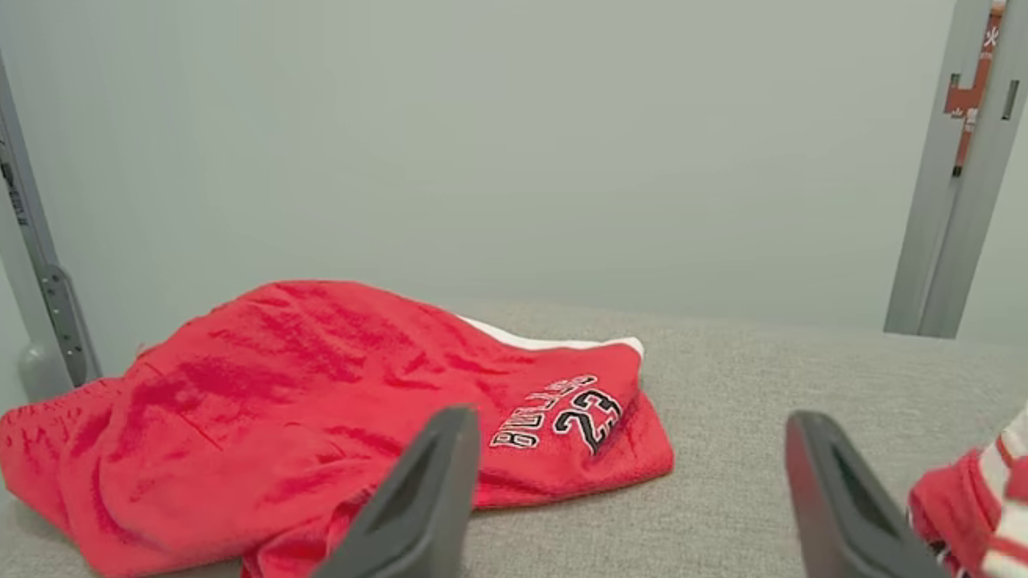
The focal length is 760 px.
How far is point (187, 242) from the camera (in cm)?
86.1
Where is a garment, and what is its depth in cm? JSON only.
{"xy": [206, 459], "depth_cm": 29.9}
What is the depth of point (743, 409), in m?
0.388
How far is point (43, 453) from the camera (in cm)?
32.7
